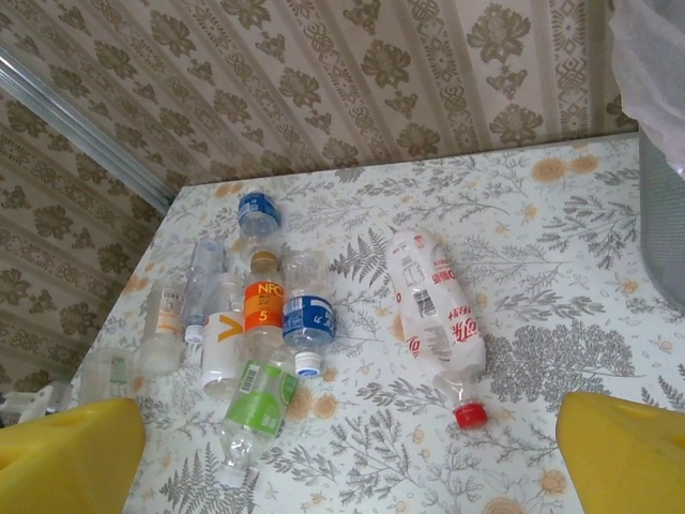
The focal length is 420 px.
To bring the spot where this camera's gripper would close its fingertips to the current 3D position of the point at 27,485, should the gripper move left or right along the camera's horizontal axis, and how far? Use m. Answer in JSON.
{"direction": "left", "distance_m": 0.049}

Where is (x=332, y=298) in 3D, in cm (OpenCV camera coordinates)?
(-1.9, 5.8, 58.6)

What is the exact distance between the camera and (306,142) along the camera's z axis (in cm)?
71.6

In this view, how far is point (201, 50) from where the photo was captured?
603 millimetres

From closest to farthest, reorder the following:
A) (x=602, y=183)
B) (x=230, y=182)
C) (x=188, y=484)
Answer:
(x=602, y=183), (x=188, y=484), (x=230, y=182)

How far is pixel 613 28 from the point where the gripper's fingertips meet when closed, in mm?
269

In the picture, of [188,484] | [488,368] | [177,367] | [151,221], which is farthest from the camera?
[151,221]

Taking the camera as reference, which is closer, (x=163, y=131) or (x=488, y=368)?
(x=488, y=368)

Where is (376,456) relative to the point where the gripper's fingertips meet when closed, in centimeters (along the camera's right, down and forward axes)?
(3.2, 17.8, 35.2)

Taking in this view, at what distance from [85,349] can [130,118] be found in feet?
1.544

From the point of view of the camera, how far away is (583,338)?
414 mm

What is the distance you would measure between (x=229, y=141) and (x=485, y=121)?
45.1 centimetres

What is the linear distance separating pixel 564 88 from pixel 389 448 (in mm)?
471

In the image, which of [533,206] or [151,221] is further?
[151,221]

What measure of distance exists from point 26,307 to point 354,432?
26.30 inches

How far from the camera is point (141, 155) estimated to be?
88.5 centimetres

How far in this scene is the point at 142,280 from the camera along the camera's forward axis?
828 millimetres

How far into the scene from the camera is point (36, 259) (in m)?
0.770

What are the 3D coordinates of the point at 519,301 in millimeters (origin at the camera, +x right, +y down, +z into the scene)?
(194, 50, 464)

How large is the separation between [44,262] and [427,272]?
28.56 inches

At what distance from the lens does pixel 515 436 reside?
1.299 feet

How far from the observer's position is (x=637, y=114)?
0.223 meters

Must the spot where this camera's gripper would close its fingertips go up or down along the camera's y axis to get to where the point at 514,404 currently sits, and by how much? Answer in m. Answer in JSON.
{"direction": "down", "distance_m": 0.111}

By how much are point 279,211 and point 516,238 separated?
1.331 feet

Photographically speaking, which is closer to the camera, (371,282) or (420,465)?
(420,465)

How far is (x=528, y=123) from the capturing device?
56.5cm

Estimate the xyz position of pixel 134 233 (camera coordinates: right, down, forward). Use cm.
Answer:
(-47.6, -5.1, 93.7)
